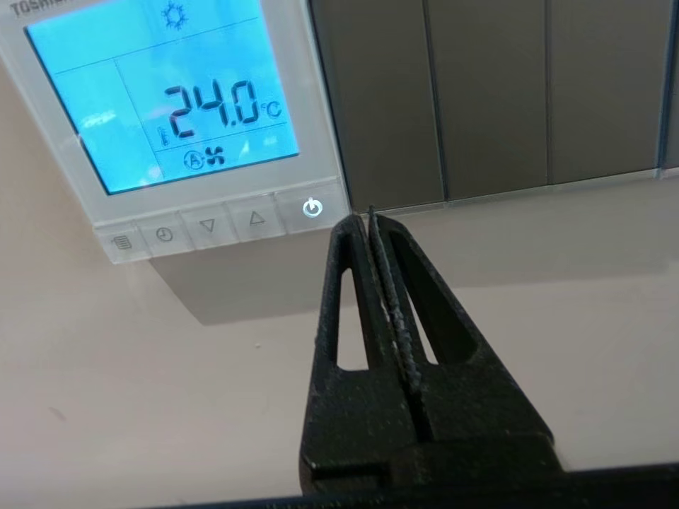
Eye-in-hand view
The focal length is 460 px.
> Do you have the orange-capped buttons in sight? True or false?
false
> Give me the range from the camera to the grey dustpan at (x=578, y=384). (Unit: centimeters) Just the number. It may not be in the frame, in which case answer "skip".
skip
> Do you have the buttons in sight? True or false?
true
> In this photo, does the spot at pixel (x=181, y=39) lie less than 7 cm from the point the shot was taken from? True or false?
false
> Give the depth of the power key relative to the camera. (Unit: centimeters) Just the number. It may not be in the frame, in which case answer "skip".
13.7
